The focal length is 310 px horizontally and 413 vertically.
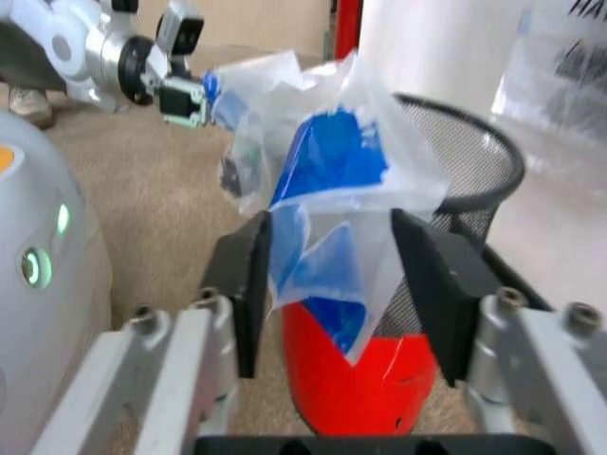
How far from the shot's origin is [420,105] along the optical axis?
1.203 feet

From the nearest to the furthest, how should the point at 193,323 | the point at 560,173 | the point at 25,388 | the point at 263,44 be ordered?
the point at 193,323, the point at 25,388, the point at 560,173, the point at 263,44

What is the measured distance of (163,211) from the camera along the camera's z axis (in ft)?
2.196

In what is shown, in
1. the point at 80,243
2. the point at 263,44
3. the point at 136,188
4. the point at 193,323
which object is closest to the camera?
the point at 193,323

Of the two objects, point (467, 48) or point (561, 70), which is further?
point (467, 48)

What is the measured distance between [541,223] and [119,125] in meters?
1.105

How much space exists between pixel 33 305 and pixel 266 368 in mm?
265

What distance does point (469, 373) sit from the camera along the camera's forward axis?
0.292 ft

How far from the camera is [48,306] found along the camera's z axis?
0.257 meters

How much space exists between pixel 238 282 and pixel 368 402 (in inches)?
10.22

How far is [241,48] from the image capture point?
183.5 centimetres

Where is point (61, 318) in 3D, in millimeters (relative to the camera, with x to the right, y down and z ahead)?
(-214, 59, 271)

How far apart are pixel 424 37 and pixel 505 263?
413 mm

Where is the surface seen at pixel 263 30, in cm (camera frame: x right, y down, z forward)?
(-23.2, -90.8, 185.7)

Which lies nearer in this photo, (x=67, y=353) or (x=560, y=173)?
(x=67, y=353)

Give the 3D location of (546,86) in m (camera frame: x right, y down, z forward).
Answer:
(0.325, -0.143, 0.403)

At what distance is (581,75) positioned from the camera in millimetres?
369

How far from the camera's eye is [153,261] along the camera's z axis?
55.8cm

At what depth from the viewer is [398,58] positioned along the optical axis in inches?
31.27

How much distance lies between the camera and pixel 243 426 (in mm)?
373

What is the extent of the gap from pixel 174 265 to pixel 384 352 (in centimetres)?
41.8

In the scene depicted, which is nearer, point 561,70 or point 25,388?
point 25,388

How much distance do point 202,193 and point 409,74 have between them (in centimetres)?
54.8
